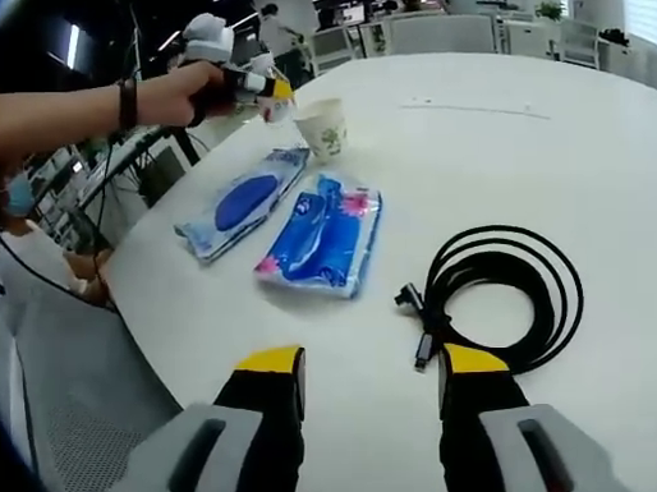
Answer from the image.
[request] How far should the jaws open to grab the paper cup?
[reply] ~6.1 cm
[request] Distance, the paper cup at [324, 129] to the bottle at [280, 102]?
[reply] ~9.9 cm
